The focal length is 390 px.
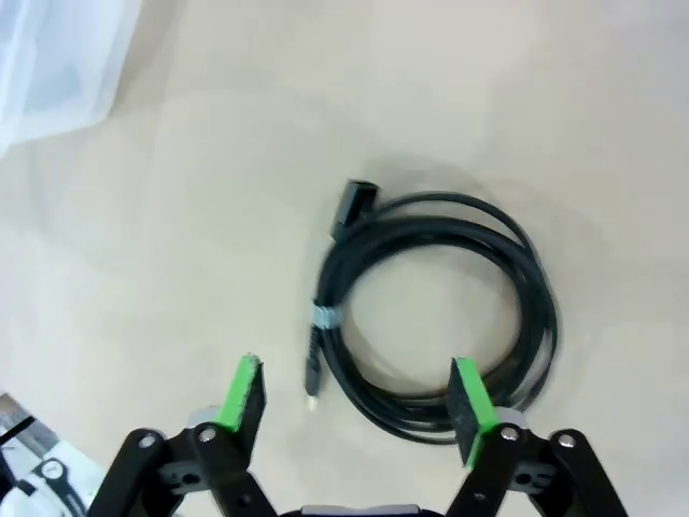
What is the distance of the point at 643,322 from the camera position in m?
0.179

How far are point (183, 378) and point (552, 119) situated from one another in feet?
0.960

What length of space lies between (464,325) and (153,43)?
10.07 inches

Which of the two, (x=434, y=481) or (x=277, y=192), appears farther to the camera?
(x=434, y=481)

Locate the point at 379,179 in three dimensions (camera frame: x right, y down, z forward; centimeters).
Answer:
(1.6, -4.4, 19.4)

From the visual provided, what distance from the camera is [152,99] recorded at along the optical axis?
208 millimetres

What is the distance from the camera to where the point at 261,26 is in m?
0.181

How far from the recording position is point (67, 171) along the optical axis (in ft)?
0.792

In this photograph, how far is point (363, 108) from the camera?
185mm

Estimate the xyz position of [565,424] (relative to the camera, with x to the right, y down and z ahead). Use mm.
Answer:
(141, 102, 209)

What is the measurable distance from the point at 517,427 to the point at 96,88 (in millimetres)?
293

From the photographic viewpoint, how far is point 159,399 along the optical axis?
11.16 inches

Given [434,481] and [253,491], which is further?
[434,481]

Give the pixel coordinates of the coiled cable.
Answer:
[431, 312]

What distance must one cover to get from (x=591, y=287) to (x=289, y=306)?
17.3 cm

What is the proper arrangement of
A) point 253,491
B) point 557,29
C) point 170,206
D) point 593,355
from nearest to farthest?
1. point 253,491
2. point 557,29
3. point 593,355
4. point 170,206

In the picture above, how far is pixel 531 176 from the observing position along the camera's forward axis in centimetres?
17.5

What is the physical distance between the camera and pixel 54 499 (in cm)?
40.8
